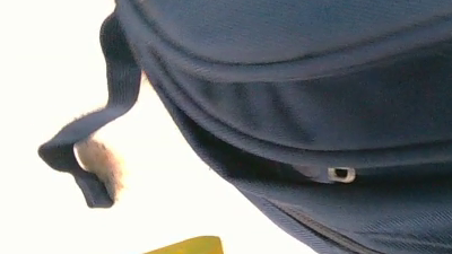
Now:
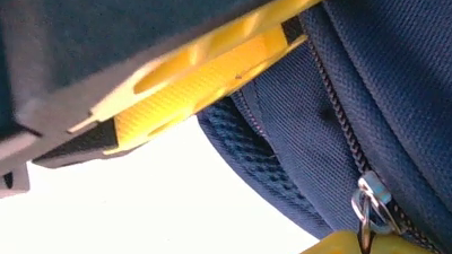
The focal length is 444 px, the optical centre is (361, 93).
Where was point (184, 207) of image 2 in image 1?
out of view
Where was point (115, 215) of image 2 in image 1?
out of view
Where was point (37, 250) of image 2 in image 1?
out of view
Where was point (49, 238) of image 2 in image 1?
out of view
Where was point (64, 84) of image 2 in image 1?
out of view
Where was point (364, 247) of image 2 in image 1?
on the gripper
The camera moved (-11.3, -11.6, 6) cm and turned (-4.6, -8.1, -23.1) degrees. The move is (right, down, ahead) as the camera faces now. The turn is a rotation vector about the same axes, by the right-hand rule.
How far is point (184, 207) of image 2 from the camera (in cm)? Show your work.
Match in image 1: out of view, so can't triangulate
Depth ≈ 22.4 cm
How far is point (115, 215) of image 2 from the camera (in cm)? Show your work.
Match in image 1: out of view, so can't triangulate
Depth ≈ 23.5 cm
